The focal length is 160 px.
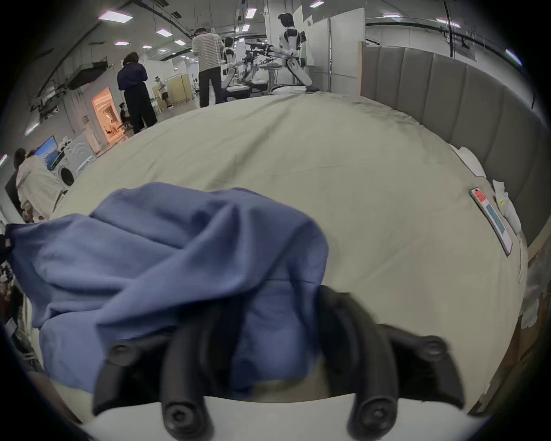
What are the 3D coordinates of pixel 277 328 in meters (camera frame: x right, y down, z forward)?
(0.001, 0.062, 0.082)

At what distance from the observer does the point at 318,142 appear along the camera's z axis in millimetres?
253

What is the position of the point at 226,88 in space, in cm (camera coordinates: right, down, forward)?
(-102.1, -277.9, 261.4)

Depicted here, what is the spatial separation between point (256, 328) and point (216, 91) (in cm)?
321.6

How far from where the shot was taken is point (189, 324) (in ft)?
0.202

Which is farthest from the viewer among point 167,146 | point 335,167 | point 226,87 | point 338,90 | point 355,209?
point 226,87

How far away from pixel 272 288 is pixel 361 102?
0.856 metres

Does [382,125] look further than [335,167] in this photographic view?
Yes

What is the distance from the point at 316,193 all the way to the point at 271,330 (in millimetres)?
139

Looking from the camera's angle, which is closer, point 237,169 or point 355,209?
point 355,209

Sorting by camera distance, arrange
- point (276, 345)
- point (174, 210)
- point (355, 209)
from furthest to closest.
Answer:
point (355, 209) > point (174, 210) > point (276, 345)

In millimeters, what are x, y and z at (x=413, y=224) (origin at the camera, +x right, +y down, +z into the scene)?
(151, 4, 137)

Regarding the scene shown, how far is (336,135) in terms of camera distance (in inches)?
10.86

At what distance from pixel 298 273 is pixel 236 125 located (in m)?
0.374

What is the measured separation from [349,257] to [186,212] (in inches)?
5.29

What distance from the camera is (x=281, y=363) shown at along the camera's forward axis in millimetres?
67

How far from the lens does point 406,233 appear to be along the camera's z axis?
131 mm

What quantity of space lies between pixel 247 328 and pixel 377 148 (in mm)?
325

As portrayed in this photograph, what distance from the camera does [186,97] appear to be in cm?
493.6

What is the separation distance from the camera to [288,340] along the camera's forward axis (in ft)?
0.250

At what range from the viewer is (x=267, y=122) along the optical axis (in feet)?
1.112

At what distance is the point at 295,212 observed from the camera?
0.388 feet

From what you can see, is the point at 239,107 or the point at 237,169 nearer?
the point at 237,169
